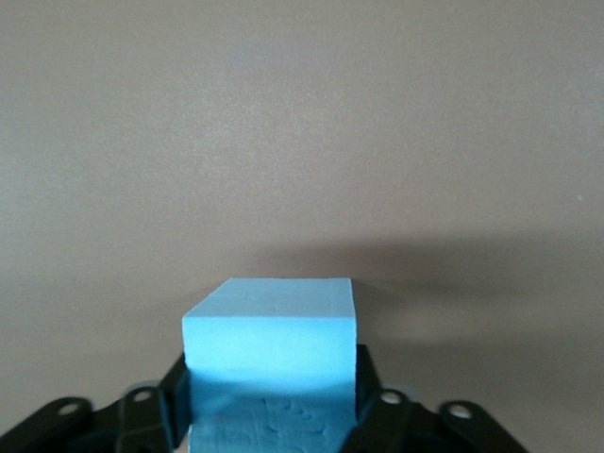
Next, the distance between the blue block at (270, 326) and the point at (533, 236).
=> 13.1 centimeters.
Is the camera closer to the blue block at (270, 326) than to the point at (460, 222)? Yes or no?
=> Yes.
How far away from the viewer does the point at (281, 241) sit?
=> 18.0 centimeters.
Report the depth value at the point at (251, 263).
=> 18.2 centimeters.
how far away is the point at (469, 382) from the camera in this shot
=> 17.7 centimeters.
